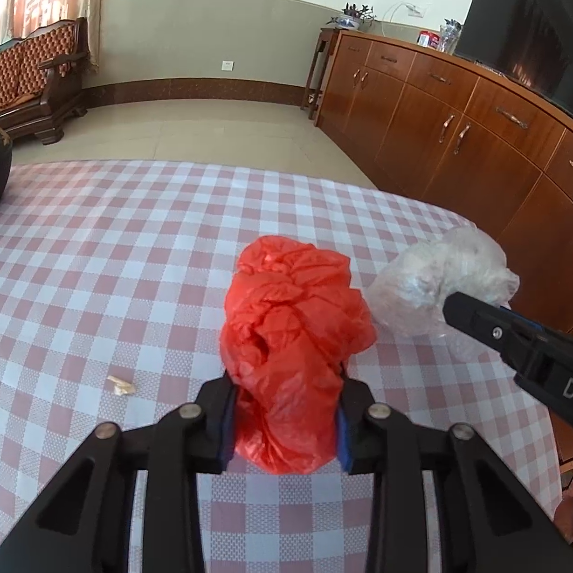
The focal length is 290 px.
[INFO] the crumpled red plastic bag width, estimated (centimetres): 4.7
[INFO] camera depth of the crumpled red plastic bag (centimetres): 9.1
